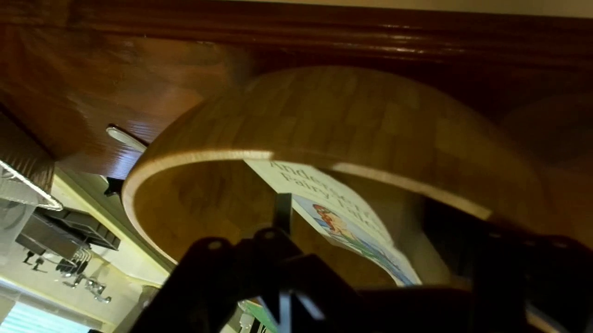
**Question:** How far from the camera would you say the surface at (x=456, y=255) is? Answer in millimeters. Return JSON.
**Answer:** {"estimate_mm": 132}

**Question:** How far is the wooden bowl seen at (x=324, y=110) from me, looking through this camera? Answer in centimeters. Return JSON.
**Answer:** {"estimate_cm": 12.8}

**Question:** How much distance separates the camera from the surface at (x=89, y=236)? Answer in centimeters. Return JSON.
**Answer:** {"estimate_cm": 139.7}

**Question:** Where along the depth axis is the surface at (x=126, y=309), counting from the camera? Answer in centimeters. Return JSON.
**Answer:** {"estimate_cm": 225.6}

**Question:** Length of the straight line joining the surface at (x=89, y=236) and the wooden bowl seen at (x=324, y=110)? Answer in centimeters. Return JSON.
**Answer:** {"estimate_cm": 156.8}

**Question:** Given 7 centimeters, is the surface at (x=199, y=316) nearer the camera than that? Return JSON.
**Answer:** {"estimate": false}

